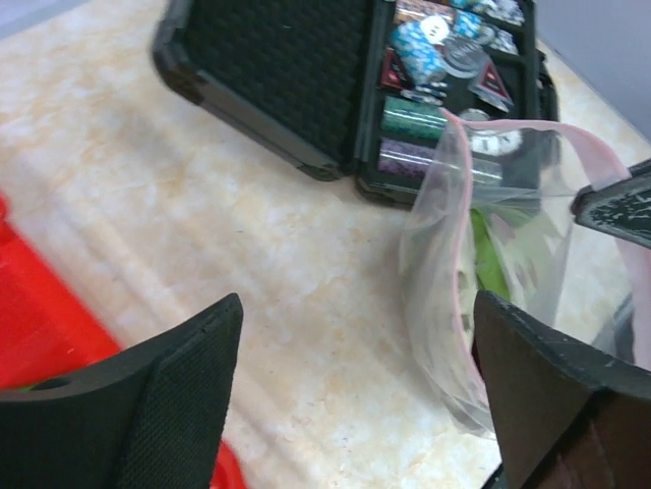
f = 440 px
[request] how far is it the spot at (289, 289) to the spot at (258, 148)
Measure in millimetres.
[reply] Estimated: 169 mm.
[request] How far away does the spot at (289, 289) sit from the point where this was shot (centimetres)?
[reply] Maybe 46.5 cm.
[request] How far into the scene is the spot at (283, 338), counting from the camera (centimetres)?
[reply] Looks like 44.8 cm.
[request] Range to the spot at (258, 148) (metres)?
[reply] 0.512 m from the camera.
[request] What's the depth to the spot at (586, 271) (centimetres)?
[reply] It's 51.4 cm away.
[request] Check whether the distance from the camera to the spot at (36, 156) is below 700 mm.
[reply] yes
